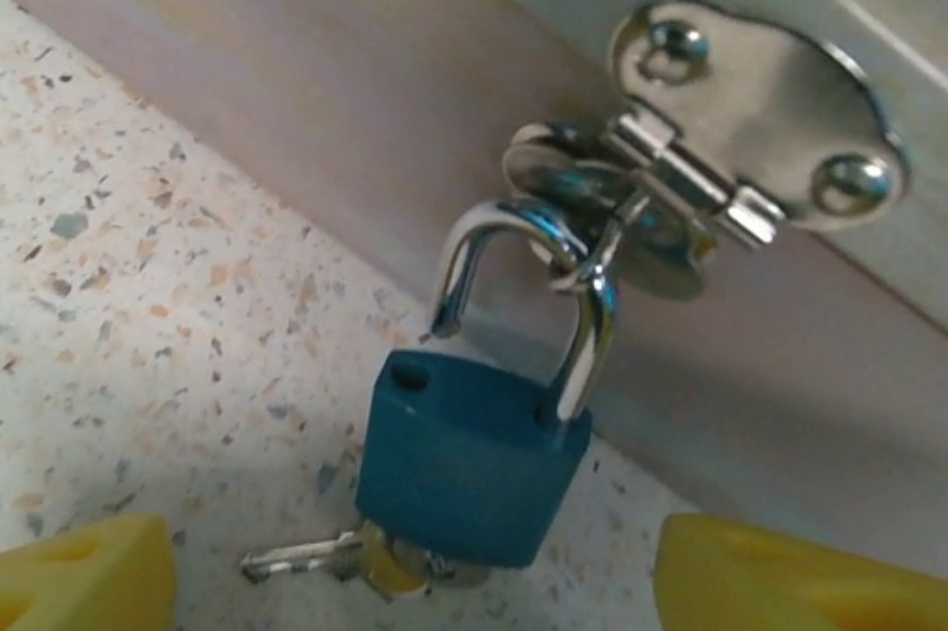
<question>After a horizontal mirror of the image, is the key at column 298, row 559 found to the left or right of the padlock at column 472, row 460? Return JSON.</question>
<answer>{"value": "right"}</answer>
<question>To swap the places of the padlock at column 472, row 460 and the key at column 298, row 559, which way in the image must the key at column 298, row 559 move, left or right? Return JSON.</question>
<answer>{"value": "right"}</answer>
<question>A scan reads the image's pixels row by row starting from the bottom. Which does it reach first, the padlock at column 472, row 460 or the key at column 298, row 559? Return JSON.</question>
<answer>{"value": "the key"}</answer>
